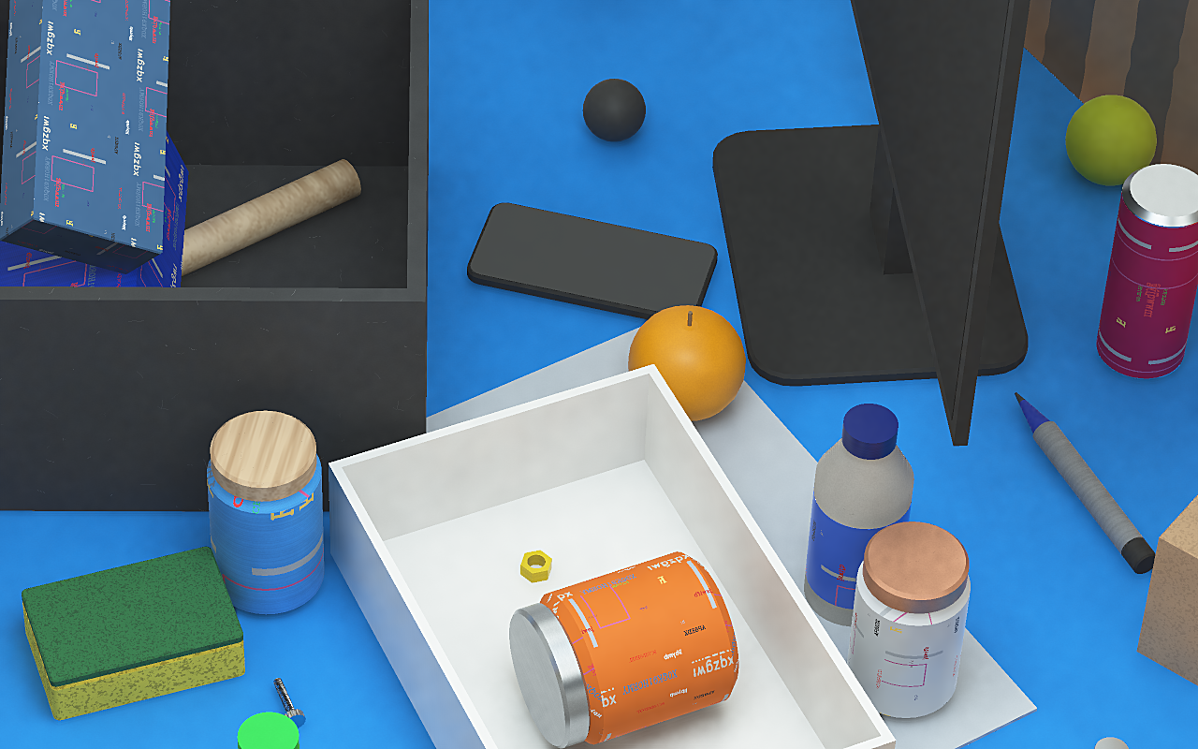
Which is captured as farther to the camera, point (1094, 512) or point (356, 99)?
point (356, 99)

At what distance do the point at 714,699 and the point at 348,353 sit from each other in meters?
0.278

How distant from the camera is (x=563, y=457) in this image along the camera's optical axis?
7.548 feet

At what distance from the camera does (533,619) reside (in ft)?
7.018

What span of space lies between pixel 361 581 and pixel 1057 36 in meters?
0.676

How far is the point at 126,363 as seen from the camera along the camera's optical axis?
7.253ft

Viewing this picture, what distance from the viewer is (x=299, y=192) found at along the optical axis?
244.7 centimetres

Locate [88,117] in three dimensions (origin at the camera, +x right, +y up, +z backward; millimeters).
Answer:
(-290, 146, -2274)

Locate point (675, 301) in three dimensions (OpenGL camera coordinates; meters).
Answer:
(0.046, 0.044, -2.419)

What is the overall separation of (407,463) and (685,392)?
0.585ft

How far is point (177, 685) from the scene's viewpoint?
2201 millimetres

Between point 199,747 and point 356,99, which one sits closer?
point 199,747

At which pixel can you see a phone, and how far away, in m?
(590, 262), 2.440 m

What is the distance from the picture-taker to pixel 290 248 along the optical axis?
244.8cm

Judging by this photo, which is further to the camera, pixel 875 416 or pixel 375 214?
pixel 375 214

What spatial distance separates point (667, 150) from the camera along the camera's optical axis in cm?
252.9

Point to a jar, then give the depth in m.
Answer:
[910,618], 2.144 m

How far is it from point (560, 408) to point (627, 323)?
0.163 m

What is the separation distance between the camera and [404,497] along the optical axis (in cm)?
226.5
